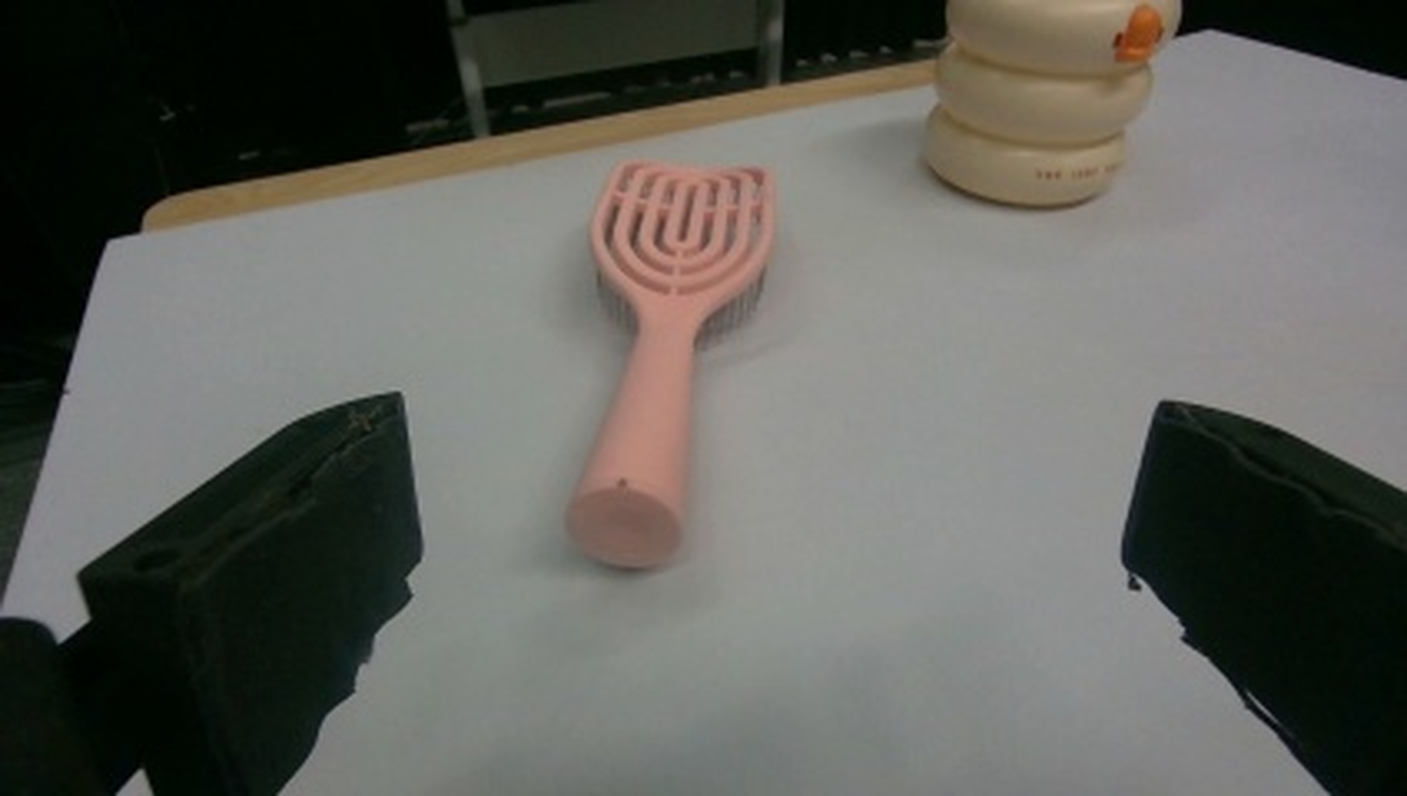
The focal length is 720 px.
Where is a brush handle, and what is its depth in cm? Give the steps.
Location: (628, 505)
Edges: (600, 441), (689, 450)
Apparent size = √((689 − 600)² + (450 − 441)²) = 89 px
Actual size ≈ 2.4 cm
Distance from the camera = focal length × actual size ÷ apparent size = 720 × 2.4 ÷ 89 = 19.4 cm
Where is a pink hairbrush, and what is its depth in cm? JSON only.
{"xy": [681, 223], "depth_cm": 28.6}
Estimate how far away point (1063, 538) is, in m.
0.208
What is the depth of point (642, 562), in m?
0.191
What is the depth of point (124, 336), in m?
0.287
